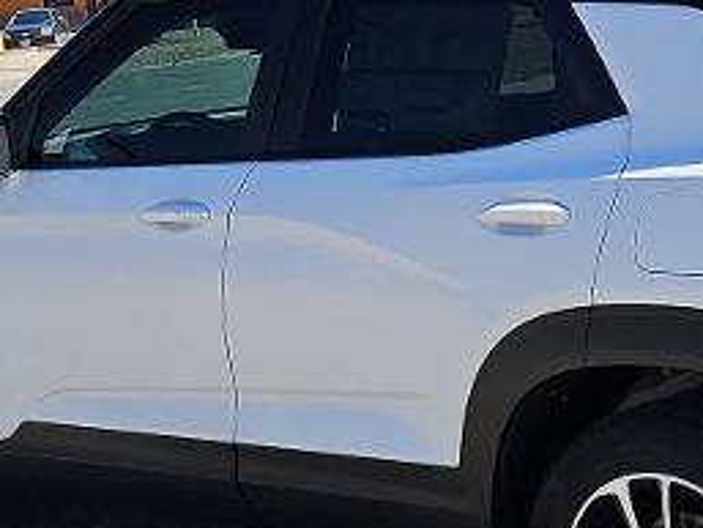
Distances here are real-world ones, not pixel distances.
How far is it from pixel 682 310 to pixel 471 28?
0.91 m

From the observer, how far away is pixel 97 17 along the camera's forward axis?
445cm

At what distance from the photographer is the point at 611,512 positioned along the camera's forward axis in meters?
3.39

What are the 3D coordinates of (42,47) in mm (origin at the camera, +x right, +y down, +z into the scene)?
(-10785, -7602, 58757)

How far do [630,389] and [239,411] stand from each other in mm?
1020

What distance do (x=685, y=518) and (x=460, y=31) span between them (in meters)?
1.22

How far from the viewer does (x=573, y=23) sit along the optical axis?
349 centimetres

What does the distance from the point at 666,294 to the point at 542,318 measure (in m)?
0.30

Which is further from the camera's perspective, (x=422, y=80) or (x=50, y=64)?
(x=50, y=64)

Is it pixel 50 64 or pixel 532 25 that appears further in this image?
pixel 50 64

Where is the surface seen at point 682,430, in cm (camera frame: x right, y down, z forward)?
(66, 34, 322)

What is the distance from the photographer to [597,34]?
3440mm

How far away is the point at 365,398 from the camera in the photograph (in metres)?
3.74

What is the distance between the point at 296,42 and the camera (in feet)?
13.1

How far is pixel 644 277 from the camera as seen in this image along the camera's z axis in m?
3.20

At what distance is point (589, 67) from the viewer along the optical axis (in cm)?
344

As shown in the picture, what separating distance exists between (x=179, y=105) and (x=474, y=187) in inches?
43.4

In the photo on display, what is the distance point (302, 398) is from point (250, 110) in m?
0.73

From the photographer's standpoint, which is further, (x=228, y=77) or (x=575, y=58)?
(x=228, y=77)

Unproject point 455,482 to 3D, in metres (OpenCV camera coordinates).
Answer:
(0.23, 0.49, 3.62)

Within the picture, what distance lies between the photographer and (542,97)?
11.5ft
